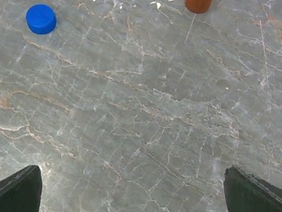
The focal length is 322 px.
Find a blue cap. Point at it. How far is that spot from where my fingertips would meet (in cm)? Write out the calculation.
Where the fingertips would meet: pixel (132, 171), depth ≈ 15.0 cm
Blue cap: pixel (41, 18), depth ≈ 33.1 cm
Ahead = object depth - fingertip depth = 33.1 - 15.0 = 18.1 cm
Right of the fingertips ≈ -9.6 cm
Down from the fingertips ≈ -13.8 cm
Total distance = √(ahead² + right² + down²) = √(18.1² + (-9.6)² + (-13.8)²) = 24.7 cm
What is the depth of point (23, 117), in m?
0.311
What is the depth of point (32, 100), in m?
0.317
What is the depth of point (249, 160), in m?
0.311
